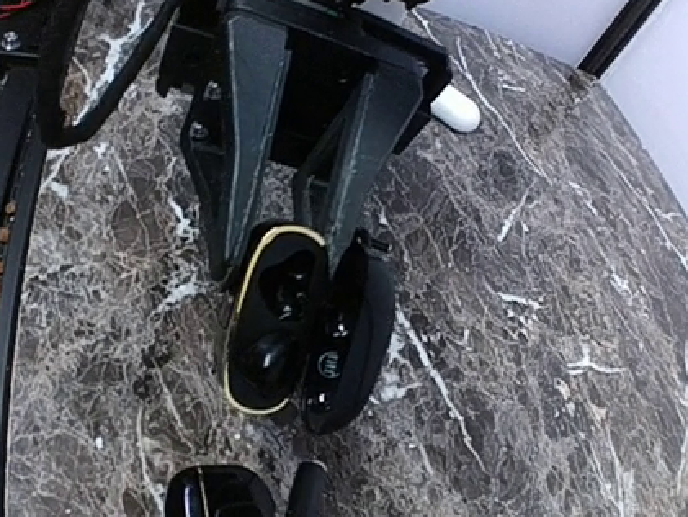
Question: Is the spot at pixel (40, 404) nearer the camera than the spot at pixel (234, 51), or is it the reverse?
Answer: the spot at pixel (234, 51)

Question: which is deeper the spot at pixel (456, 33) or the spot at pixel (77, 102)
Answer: the spot at pixel (456, 33)

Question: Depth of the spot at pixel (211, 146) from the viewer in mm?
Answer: 192 mm

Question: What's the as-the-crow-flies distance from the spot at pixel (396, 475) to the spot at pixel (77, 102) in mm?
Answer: 294 mm

